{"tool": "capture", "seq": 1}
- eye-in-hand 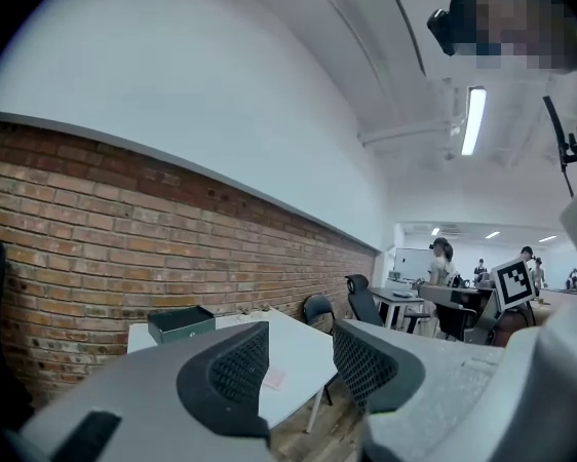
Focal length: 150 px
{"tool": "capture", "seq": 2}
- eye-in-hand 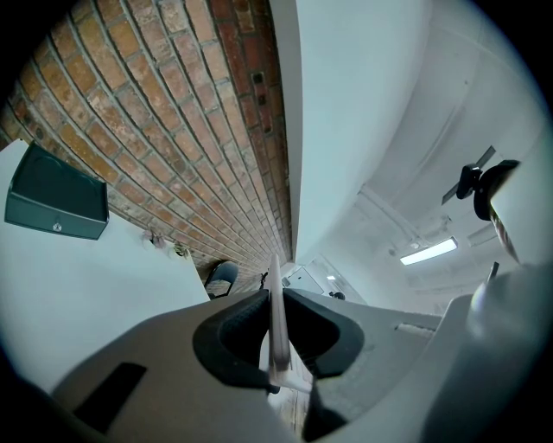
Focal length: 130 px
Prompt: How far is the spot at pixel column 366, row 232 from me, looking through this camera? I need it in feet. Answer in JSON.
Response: {"value_ft": 8.9}

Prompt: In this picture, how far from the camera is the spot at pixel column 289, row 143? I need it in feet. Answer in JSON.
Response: {"value_ft": 1.7}

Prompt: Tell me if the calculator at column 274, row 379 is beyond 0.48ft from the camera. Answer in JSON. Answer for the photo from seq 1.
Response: {"value": true}

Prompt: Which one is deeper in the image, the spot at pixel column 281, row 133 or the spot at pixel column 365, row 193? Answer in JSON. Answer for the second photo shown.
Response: {"value": "spot at pixel column 365, row 193"}

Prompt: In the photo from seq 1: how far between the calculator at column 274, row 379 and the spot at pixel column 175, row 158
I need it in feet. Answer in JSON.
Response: {"value_ft": 2.9}

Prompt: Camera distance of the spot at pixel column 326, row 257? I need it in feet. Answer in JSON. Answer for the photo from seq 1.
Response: {"value_ft": 5.0}

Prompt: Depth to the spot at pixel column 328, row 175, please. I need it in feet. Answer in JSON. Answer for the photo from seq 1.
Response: {"value_ft": 4.2}

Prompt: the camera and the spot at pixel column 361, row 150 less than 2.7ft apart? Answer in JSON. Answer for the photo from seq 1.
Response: {"value": false}

